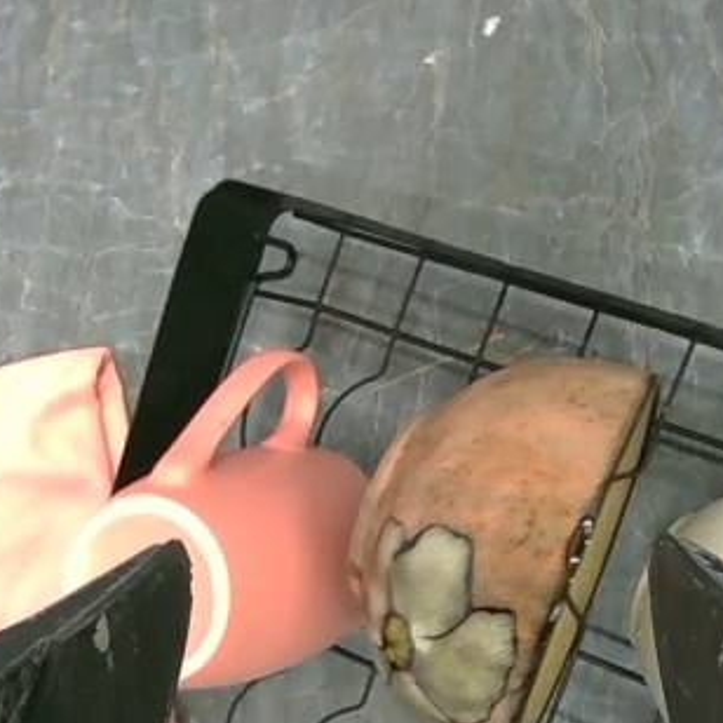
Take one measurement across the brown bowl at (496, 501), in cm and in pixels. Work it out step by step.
Physical size ≈ 10.3 cm
Edges: (419, 713), (548, 360)
Size in the image = √((548 - 419)² + (713 - 360)²) = 376 px
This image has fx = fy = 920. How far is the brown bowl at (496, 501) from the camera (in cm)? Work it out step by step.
Depth = focal length × physical size / size in the image = 920 × 10.3 / 376 = 25.2 cm
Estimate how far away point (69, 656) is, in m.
0.10
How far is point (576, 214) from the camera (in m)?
0.35
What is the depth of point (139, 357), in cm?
42.2
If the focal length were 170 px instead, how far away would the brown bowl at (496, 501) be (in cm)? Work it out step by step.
Depth = focal length × physical size / size in the image = 170 × 10.3 / 376 = 4.7 cm
